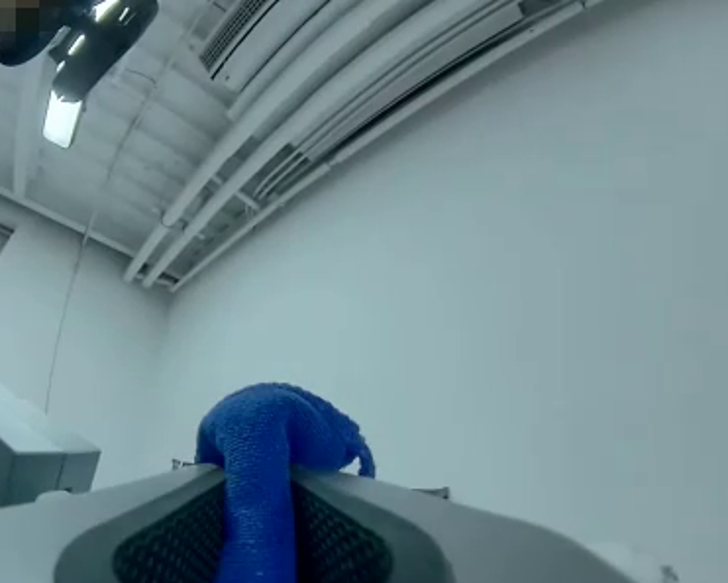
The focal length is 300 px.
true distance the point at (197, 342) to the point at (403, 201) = 1.50 m
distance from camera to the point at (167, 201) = 1.90 m
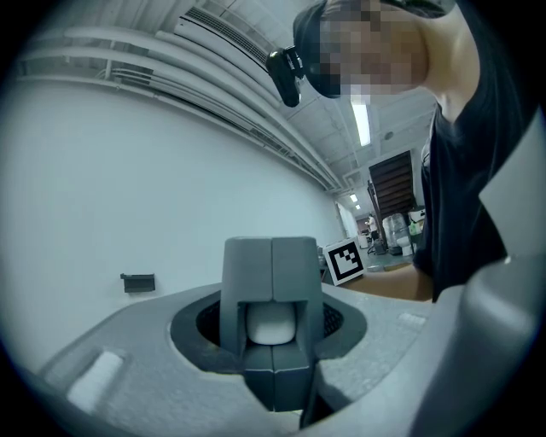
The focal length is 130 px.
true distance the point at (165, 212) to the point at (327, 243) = 2.58 m
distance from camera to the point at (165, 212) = 0.68 m
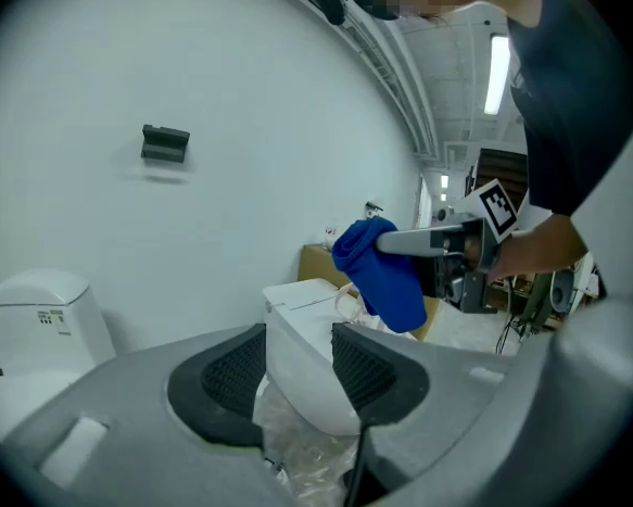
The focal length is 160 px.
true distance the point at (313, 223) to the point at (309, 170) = 0.35 m
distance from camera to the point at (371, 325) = 0.58 m
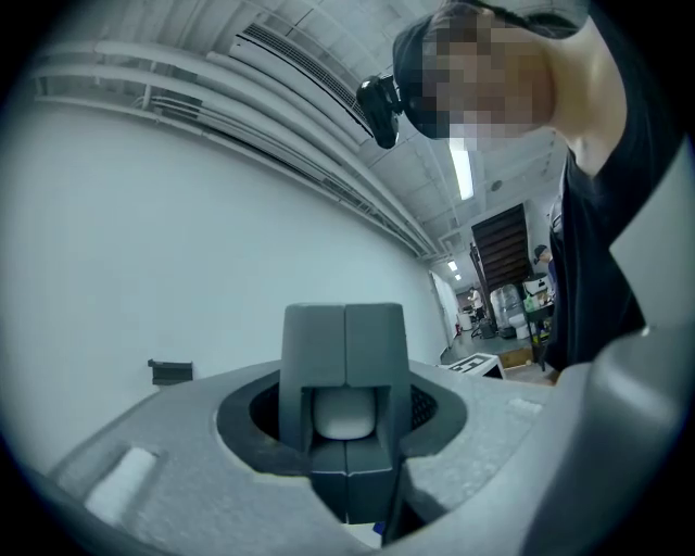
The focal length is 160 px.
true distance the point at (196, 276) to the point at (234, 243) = 0.28 m
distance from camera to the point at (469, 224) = 2.51 m
